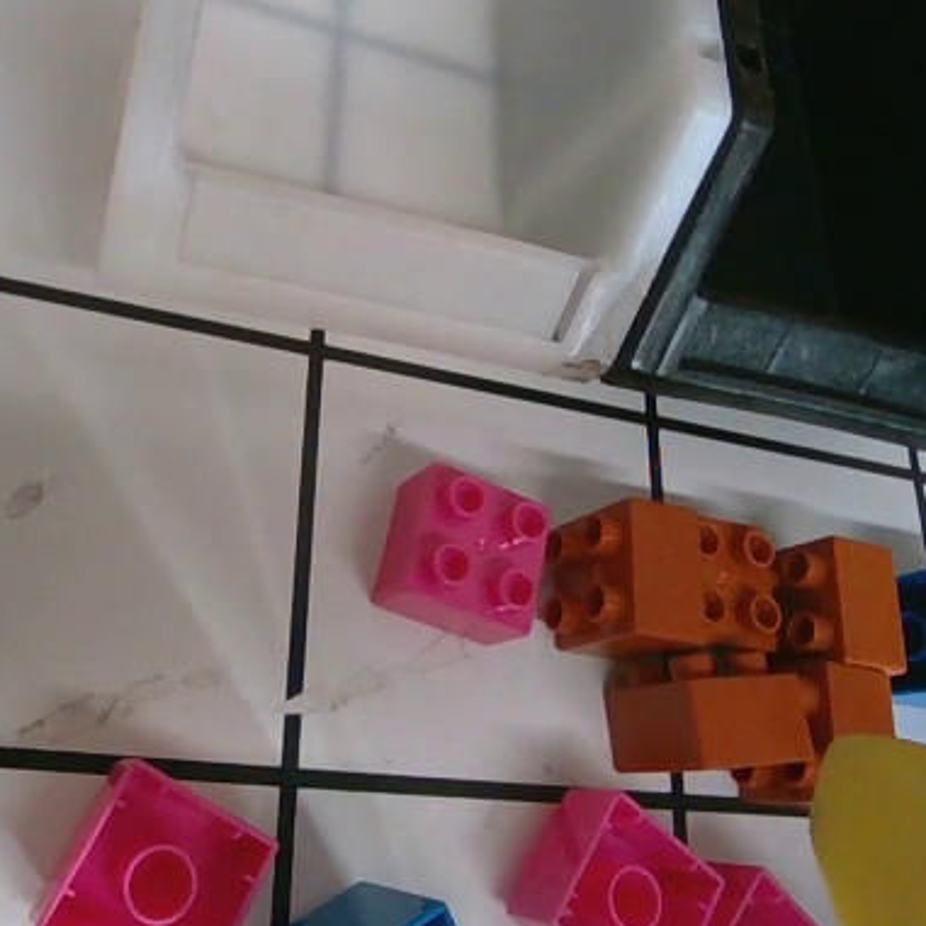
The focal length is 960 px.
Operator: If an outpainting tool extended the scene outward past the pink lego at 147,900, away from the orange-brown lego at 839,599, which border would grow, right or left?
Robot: Left.
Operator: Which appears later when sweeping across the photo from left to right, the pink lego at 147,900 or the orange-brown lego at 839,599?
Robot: The orange-brown lego.
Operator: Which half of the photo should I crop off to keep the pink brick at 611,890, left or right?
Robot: Left.
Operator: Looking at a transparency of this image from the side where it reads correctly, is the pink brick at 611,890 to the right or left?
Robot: Right.
